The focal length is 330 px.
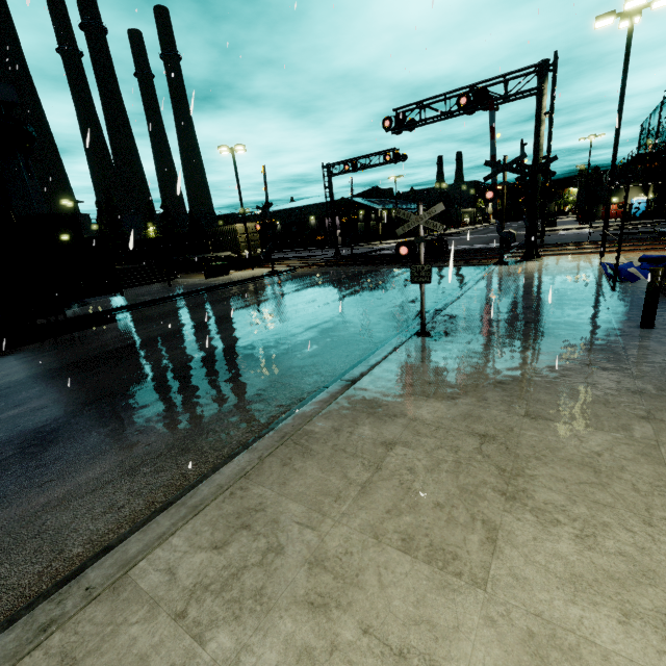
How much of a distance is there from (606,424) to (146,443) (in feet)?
20.3

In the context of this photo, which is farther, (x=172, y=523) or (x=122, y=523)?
(x=122, y=523)

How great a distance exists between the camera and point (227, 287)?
71.3 feet

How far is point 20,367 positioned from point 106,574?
9.86 metres

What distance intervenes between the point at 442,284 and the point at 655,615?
1382cm

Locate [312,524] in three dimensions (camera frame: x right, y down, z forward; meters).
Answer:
(-0.18, 1.73, 3.01)

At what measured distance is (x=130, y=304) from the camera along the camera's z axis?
56.8 feet

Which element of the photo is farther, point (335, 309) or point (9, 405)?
point (335, 309)

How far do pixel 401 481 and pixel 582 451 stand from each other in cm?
198

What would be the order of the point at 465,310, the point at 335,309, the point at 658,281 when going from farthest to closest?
the point at 335,309 → the point at 465,310 → the point at 658,281

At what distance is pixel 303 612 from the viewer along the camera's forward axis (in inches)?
91.2

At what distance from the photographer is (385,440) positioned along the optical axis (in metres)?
4.07

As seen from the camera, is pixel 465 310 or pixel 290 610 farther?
pixel 465 310

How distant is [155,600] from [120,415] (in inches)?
172

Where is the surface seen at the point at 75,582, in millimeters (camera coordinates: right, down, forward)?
(-2077, 2010, 2686)

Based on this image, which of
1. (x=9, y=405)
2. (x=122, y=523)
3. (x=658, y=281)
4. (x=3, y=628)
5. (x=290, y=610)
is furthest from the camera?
(x=9, y=405)

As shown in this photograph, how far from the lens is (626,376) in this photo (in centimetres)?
496

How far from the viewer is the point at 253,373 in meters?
7.31

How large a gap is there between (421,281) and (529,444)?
4.32m

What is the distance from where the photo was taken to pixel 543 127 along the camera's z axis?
15.7 m

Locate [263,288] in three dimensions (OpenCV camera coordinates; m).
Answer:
(-4.09, -2.61, 19.69)

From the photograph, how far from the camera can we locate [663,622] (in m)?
2.05

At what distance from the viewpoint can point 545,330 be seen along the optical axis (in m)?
7.20
